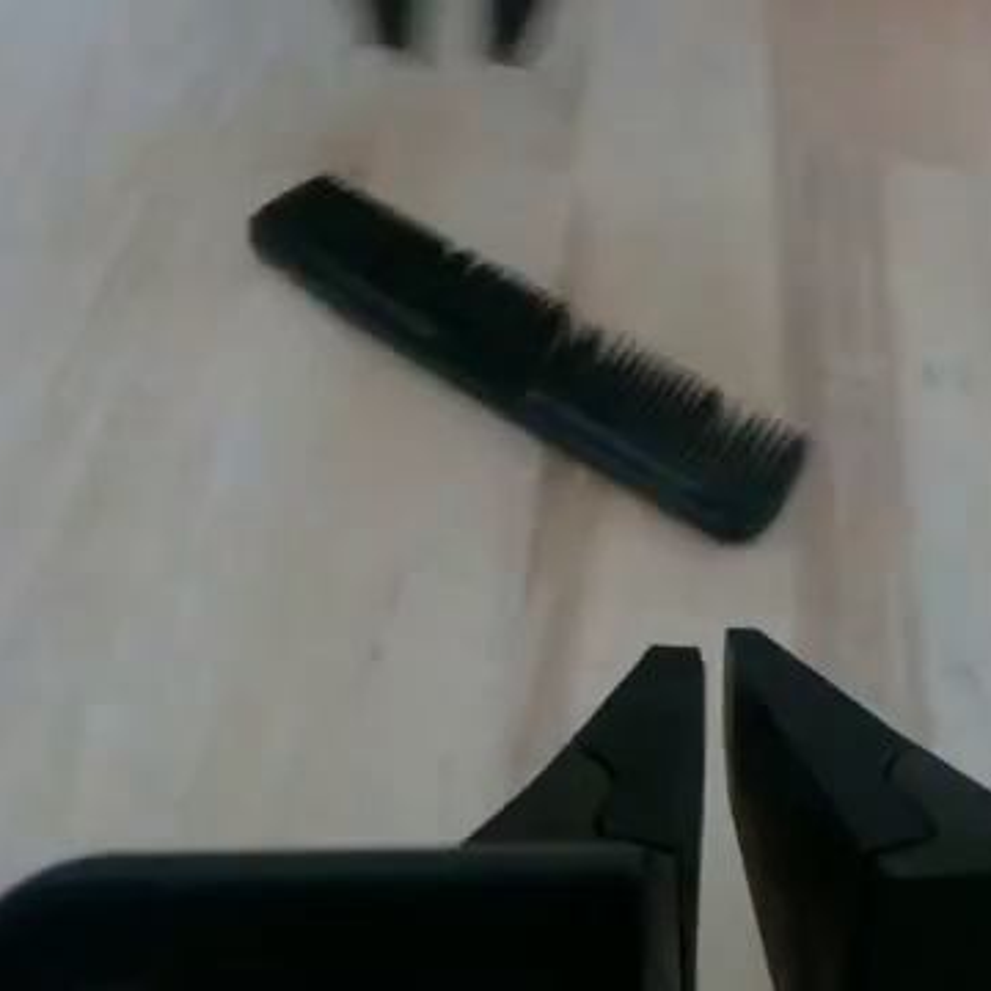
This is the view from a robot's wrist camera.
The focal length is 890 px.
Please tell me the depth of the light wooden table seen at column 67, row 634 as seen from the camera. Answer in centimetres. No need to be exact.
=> 14 cm.
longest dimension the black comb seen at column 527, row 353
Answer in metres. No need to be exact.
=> 0.12 m.
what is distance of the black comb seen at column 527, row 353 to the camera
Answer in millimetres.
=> 173 mm.
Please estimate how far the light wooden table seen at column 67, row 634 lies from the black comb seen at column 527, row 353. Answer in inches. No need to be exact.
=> 4 in.
